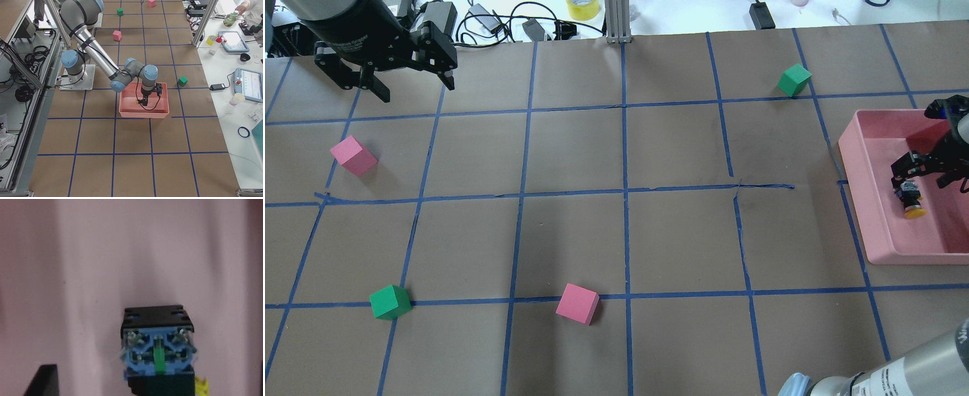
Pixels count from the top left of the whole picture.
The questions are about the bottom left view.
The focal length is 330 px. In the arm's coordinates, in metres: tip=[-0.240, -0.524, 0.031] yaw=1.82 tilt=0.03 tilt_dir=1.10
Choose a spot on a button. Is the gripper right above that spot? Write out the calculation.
Button: at (159, 352)
Where the gripper would land: (157, 370)
Offset right in the image ≈ 0.001 m
Offset up in the image ≈ 0.010 m
Image right, in the arm's axes = (cos(yaw), sin(yaw)) = (cos(1.82), sin(1.82)) = (-0.247, 0.969)
Image up, in the arm's axes = (-sin(yaw), cos(yaw)) = (-0.969, -0.247)
Move = offset right · image right + offset up · image up = 0.001 · (-0.247, 0.969) + 0.010 · (-0.969, -0.247) = (-0.010, -0.002) m
New position = tip + move = (-0.240, -0.524) + (-0.010, -0.002) = (-0.250, -0.526) m
Length of the move = √((-0.010)² + (-0.002)²) = 0.010 m
Lined up (within 0.02 m)? 0.010 < 0.02, so yes
